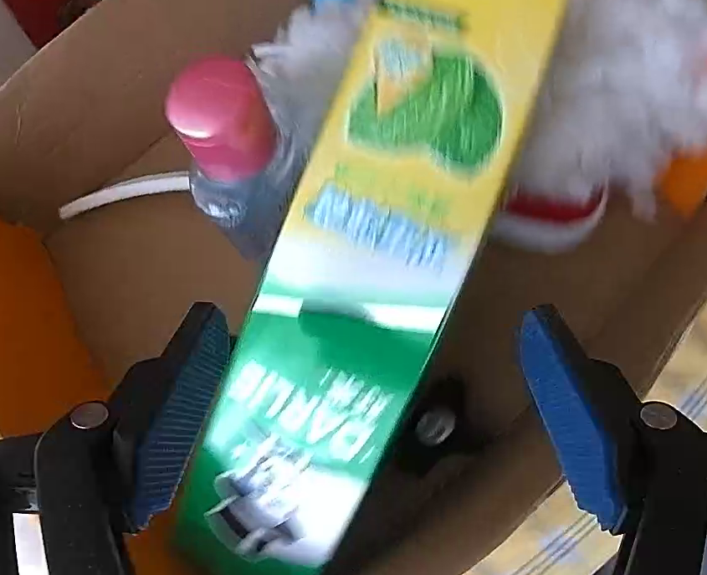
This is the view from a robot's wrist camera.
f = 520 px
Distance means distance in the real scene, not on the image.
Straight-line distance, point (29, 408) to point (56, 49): 7.0 in.
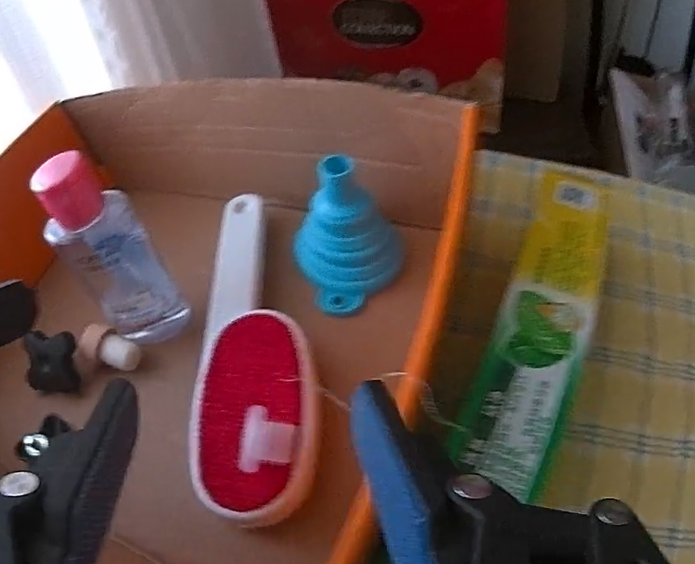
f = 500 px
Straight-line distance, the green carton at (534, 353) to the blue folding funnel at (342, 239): 4.8 in.
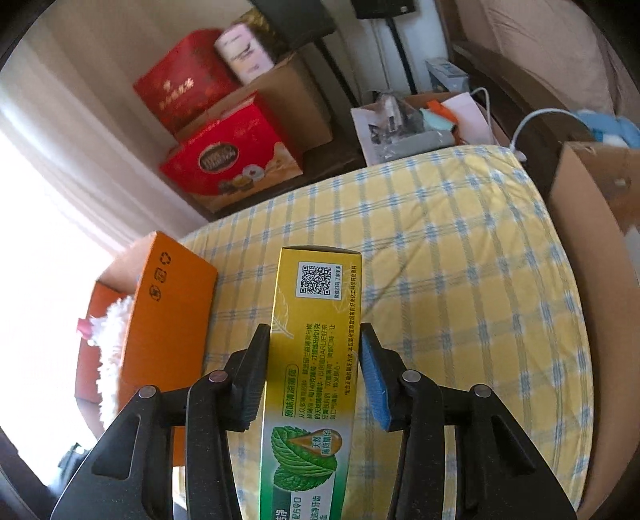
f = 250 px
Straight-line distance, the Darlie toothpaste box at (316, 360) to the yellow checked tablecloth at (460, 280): 5.4 in.
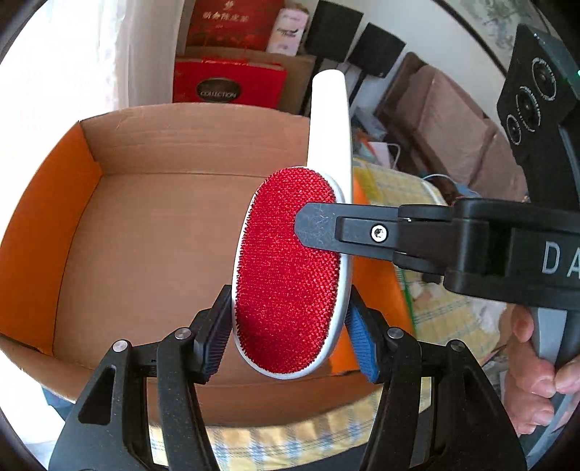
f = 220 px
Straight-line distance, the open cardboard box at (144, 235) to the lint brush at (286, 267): 7.0 in.
